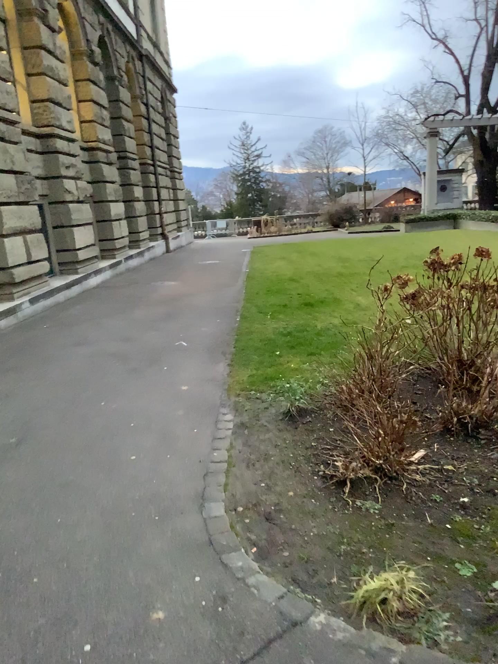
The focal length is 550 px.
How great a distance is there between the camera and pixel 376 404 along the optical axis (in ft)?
10.9

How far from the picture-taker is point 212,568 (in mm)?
2414

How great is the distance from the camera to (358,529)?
102 inches

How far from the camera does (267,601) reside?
7.16ft

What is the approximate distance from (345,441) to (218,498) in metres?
0.87

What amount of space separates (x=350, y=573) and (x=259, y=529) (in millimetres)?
532

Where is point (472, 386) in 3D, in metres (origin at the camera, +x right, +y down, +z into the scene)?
(1.50, 0.41, 3.70)

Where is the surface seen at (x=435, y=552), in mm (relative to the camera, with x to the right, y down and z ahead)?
(810, 983, 2381)

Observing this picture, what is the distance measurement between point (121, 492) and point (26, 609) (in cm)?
93

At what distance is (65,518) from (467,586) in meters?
1.96

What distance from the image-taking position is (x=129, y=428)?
13.3ft

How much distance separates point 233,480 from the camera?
10.5ft

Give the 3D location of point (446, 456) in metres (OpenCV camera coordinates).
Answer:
(1.14, 0.76, 3.17)

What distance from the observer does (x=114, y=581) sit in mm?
2365

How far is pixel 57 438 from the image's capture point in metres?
3.93

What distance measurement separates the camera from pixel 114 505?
9.78 ft

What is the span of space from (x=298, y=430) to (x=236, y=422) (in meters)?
0.51
